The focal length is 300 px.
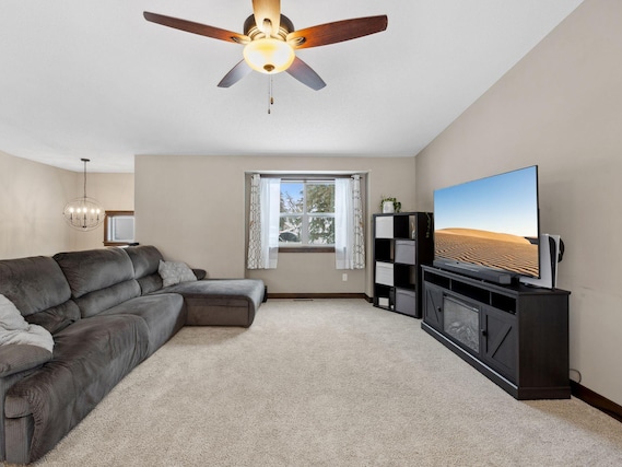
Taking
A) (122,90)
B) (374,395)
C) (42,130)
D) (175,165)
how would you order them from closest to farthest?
(374,395) < (122,90) < (42,130) < (175,165)

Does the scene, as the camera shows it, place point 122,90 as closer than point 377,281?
Yes

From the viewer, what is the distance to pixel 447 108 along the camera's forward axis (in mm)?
3484

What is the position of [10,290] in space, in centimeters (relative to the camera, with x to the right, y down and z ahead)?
(-216, 41, 204)

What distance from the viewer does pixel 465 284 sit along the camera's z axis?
3071mm

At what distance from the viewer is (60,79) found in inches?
104

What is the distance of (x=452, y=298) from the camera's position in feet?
10.1

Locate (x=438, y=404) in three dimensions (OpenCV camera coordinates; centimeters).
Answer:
(87, 116, 209)

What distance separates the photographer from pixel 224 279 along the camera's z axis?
4708mm

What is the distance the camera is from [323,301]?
5.08 meters

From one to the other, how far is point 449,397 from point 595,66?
2.44m

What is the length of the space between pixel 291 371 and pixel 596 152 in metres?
2.70

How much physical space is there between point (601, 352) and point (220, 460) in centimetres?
247

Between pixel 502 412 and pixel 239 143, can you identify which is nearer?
pixel 502 412

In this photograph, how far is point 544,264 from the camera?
2.27 metres

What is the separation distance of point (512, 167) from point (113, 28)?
343 cm

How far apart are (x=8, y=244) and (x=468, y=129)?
7.21m

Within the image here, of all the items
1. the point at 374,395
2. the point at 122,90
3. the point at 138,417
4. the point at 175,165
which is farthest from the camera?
the point at 175,165

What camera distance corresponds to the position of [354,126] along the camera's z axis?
12.5ft

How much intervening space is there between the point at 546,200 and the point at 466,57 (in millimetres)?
1328

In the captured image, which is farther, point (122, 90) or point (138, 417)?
point (122, 90)

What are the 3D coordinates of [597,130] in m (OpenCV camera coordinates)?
(1.88, -0.68, 2.08)

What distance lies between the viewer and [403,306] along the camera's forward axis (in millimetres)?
4335
